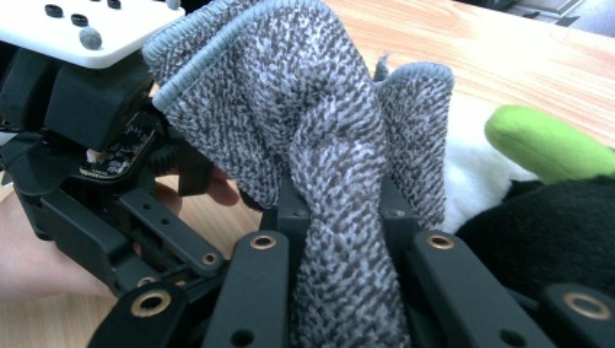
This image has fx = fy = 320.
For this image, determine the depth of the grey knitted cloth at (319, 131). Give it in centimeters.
approximately 8.1 centimeters
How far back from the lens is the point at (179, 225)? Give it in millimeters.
approximately 128 millimeters
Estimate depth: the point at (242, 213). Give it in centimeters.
approximately 25.4 centimeters
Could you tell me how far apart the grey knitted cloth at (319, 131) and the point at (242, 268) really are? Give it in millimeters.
approximately 39 millimeters
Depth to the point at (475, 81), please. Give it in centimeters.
approximately 28.9 centimeters
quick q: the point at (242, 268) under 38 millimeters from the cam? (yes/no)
no
